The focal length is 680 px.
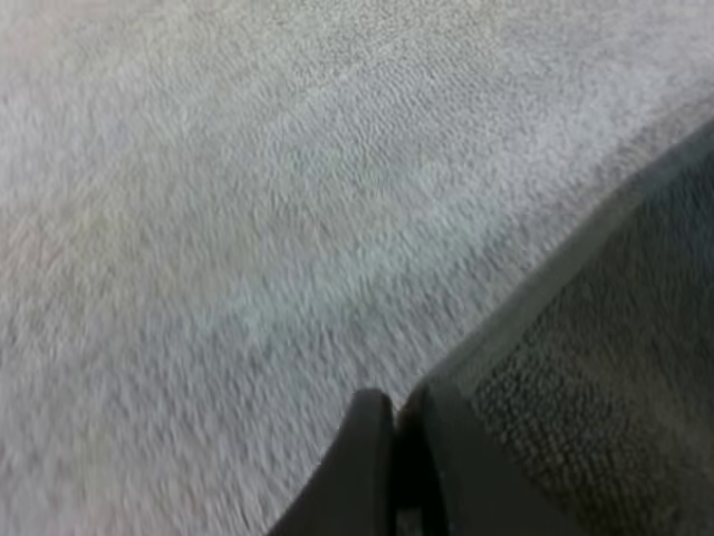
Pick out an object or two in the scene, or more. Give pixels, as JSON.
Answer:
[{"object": "towel", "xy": [602, 370]}]

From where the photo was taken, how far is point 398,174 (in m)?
0.182

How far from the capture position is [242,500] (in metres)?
0.161

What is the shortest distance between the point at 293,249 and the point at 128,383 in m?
0.052

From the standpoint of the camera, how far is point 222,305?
0.171 m

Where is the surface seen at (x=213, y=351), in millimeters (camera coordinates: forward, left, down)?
(169, 39, 18)

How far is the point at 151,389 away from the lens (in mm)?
166

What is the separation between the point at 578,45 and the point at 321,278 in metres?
0.100

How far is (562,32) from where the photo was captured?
19.5cm

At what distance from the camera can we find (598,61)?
0.193m

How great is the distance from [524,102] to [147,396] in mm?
126

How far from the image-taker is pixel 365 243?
0.177 meters

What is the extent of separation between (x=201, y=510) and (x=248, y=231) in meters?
0.069

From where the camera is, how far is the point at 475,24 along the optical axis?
0.194 m

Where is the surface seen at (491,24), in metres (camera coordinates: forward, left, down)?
(0.195, -0.034, -0.073)
